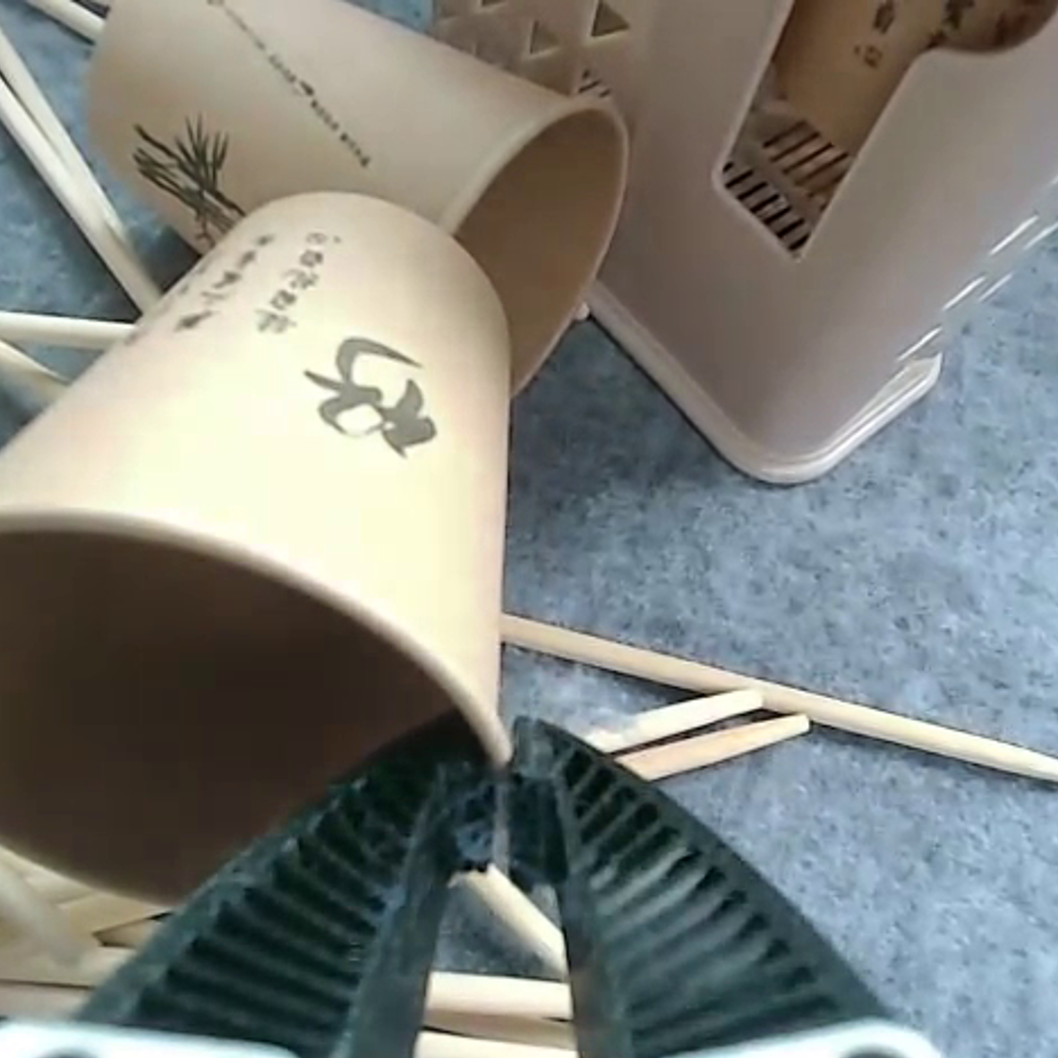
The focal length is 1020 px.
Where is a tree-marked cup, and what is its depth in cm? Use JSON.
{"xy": [384, 137], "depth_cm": 16.7}
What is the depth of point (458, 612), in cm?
10.8
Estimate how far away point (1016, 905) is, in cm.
20.5
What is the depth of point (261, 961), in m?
0.083
